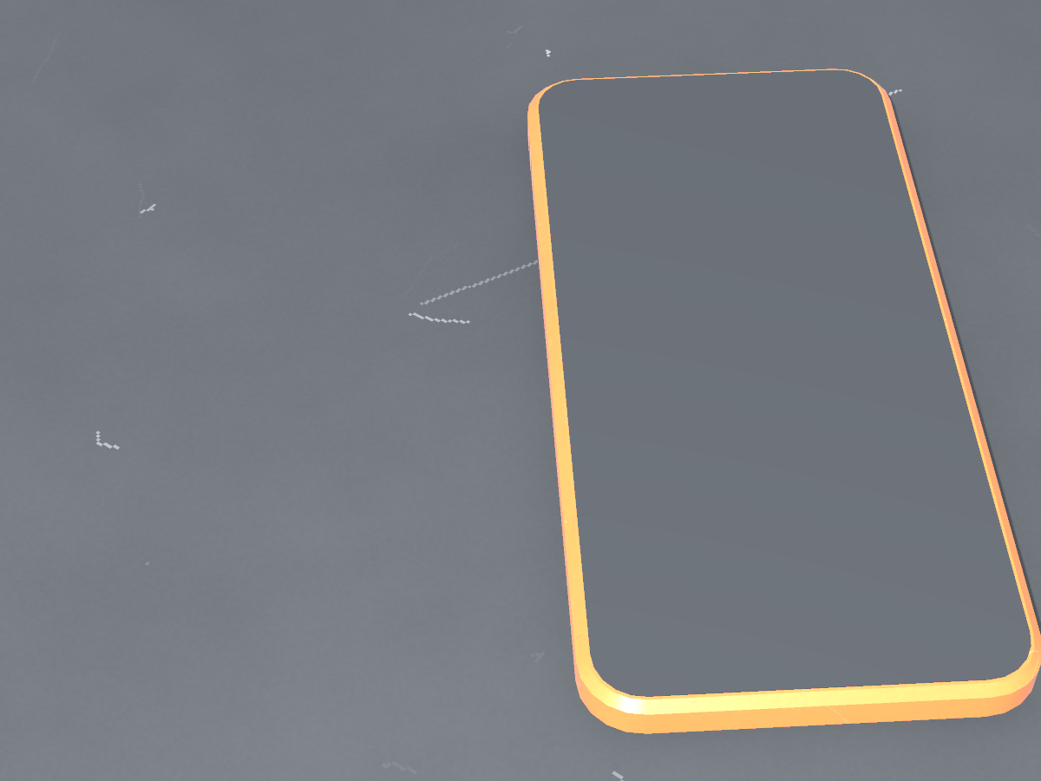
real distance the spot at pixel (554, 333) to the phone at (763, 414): 3.8 cm
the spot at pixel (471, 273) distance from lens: 34.7 cm
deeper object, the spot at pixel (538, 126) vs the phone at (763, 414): the spot at pixel (538, 126)
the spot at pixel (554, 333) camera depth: 32.6 cm
